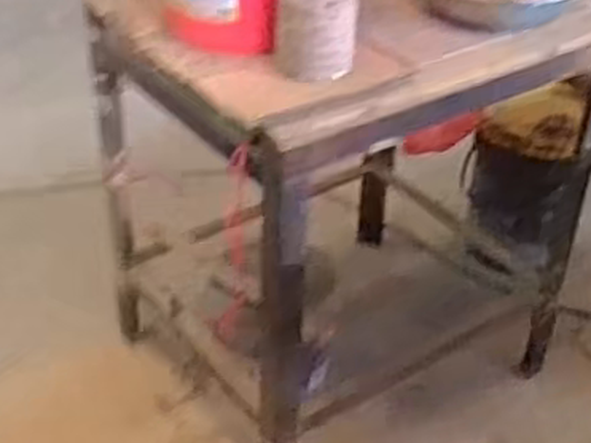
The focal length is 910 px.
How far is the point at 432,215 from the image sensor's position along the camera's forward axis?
2.103 m

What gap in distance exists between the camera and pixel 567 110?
1.990 meters

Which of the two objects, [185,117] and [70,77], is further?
[70,77]

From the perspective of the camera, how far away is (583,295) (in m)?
1.998

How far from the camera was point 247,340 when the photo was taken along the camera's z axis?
163.6 cm

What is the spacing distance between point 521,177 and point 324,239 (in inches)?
18.75

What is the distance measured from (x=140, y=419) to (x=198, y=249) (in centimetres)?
35.6

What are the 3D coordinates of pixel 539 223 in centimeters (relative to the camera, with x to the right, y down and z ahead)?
(54.5, 0.6, 205.4)

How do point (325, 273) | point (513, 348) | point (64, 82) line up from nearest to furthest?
point (325, 273) → point (513, 348) → point (64, 82)

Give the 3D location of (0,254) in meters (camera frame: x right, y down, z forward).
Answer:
(-0.722, 0.080, 2.231)

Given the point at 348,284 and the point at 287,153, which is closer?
the point at 287,153

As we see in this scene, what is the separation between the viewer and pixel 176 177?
169.2 cm

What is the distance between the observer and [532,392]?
1.864 meters

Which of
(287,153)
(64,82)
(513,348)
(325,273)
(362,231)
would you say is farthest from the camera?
(64,82)

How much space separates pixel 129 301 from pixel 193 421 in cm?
26.7

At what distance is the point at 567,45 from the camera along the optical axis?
1.413 metres

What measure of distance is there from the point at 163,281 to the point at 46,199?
2.428 feet

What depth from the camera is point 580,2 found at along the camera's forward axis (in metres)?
1.560

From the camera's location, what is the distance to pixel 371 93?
1254 mm

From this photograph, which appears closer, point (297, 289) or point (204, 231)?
point (297, 289)

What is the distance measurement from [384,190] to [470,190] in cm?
20.2

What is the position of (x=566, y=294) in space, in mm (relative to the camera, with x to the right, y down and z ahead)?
(595, 159, 2013)

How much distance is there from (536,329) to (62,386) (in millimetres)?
951
